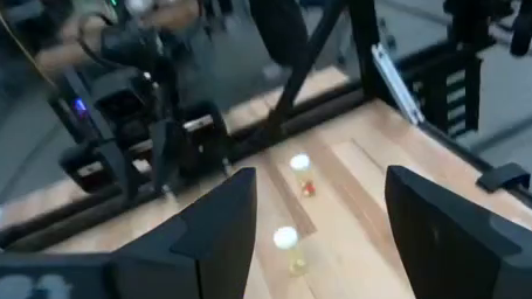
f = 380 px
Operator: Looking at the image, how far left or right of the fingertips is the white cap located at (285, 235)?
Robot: Measured sideways from the fingers, the position of the white cap located at (285, 235) is 17 millimeters to the left.
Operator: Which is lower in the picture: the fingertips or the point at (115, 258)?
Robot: The point at (115, 258) is lower in the picture.
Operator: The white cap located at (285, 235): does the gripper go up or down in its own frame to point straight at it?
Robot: To aim directly at the white cap located at (285, 235), the end effector must shift, in its own frame, down.
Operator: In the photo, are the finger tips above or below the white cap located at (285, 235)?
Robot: In the photo, the finger tips are above the white cap located at (285, 235).
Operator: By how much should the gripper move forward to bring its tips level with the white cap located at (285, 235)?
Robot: In the pointing direction, the distance still to close between the jaws and the white cap located at (285, 235) is 263 millimeters.
